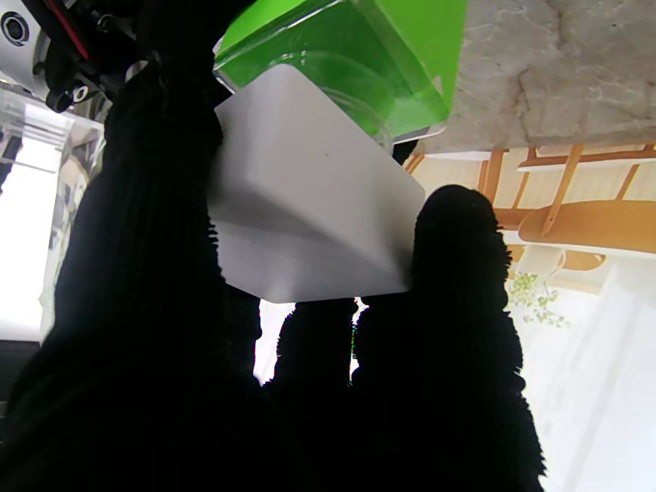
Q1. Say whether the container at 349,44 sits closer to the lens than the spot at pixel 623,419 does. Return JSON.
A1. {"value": true}

